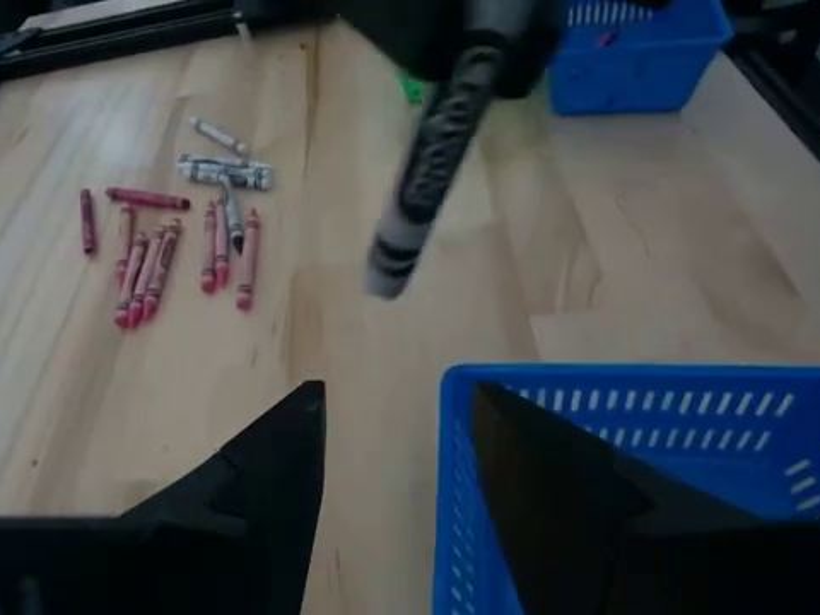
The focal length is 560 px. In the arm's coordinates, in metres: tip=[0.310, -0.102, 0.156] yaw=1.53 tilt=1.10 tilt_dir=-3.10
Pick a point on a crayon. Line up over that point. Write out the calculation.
Crayon: pixel (417, 178)
Where the gripper would land: (435, 576)
Offset right in the image ≈ 0.007 m (measured in the arm's xy plane; from this camera angle, the point appears left of the landing spot)
Offset up in the image ≈ 0.005 m
Image right, in the arm's axes = (cos(yaw), sin(yaw)) = (cos(1.53), sin(1.53)) = (0.041, 0.999)
Image up, in the arm's axes = (-sin(yaw), cos(yaw)) = (-0.999, 0.041)
Move = offset right * image right + offset up * image up = 0.007 * (0.041, 0.999) + 0.005 * (-0.999, 0.041) = (-0.005, 0.007) m
Target = tip + move = (0.310, -0.102) + (-0.005, 0.007) = (0.305, -0.095) m
Distance to move = sqrt((-0.005)^2 + 0.007^2) = 0.009 m
Already lined up (within 0.02 m)? 0.009 < 0.02, so yes
